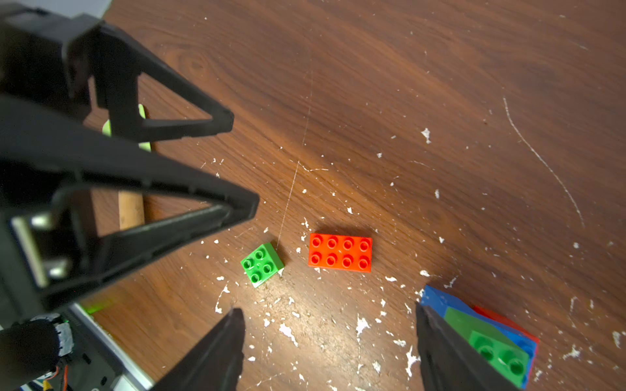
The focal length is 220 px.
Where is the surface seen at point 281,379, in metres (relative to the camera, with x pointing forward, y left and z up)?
(0.236, 0.045, -0.183)

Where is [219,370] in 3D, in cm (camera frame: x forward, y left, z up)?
(8.2, 3.9, -6.0)

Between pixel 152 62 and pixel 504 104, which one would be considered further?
pixel 504 104

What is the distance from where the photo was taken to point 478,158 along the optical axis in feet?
0.747

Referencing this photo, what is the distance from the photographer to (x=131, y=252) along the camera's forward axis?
8.7 centimetres

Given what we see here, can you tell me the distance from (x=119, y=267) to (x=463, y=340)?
123 mm

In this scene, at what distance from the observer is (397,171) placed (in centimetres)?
23.9

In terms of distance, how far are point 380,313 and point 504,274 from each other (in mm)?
125

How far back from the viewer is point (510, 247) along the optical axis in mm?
214

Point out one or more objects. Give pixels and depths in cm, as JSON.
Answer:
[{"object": "small green brick", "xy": [262, 264], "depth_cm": 23.3}, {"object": "long red brick", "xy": [340, 253], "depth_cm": 22.2}, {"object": "green toy brick", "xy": [491, 342], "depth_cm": 12.6}]

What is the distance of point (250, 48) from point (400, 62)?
19.1 centimetres

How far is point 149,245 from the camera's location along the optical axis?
90mm

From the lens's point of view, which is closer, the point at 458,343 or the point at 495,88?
the point at 458,343

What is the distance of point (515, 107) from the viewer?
0.227 metres

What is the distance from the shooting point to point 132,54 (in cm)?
13.0

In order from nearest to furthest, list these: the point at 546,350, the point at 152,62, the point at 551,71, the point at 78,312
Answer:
the point at 152,62
the point at 546,350
the point at 551,71
the point at 78,312

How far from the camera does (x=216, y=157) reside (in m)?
0.277

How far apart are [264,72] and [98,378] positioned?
15.86 inches
